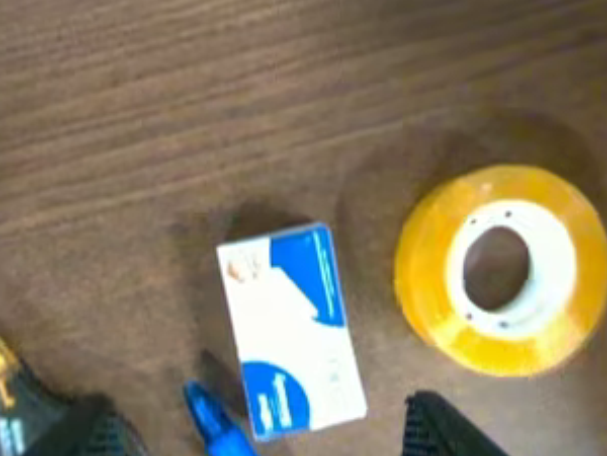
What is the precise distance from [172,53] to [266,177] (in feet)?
0.152

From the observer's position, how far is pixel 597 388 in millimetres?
200

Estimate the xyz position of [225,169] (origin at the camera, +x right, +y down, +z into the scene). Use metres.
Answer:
(-0.023, -0.017, 0.193)

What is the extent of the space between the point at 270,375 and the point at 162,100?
0.280 ft

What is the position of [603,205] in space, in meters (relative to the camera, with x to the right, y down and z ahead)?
(0.090, -0.007, 0.201)

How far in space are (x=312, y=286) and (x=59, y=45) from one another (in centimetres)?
10.4

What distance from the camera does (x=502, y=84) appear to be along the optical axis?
20.0cm

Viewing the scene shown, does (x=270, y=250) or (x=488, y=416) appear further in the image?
(x=488, y=416)

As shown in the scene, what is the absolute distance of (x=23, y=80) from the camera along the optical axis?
18.9cm

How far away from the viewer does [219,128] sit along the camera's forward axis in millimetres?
193

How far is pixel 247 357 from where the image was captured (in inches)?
6.95

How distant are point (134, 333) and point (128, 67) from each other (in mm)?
78

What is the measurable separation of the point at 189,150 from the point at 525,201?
3.75 inches

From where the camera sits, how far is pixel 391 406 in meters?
0.195

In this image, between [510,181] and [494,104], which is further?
[494,104]

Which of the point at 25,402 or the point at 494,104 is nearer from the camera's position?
the point at 25,402

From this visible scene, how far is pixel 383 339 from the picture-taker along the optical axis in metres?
0.195

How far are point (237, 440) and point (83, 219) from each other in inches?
3.01

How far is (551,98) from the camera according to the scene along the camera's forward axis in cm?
20.1

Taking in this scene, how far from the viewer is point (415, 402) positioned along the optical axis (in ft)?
0.303

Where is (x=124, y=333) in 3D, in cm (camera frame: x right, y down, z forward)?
(-5.2, 3.0, 19.0)
